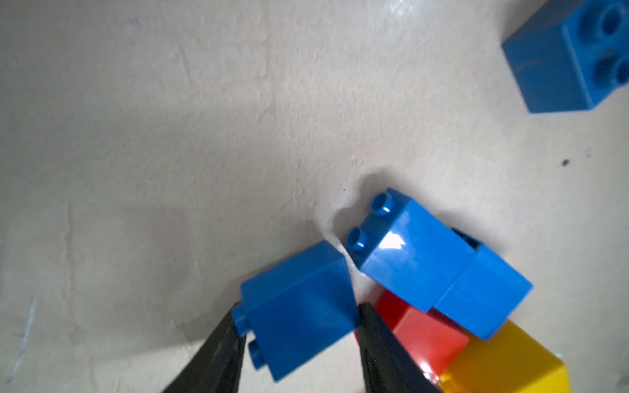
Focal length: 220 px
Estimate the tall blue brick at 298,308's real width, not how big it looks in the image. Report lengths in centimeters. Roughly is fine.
My estimate is 4 cm.
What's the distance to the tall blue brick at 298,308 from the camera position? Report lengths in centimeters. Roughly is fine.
The camera is 8 cm from the tall blue brick at 298,308.
